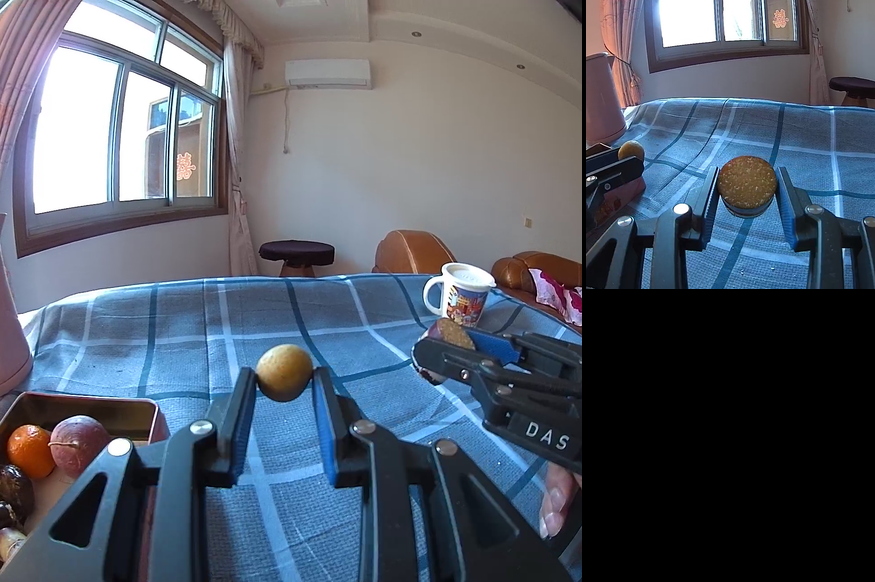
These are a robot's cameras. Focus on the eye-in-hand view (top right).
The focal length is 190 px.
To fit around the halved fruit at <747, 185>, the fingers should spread 0.033 meters.
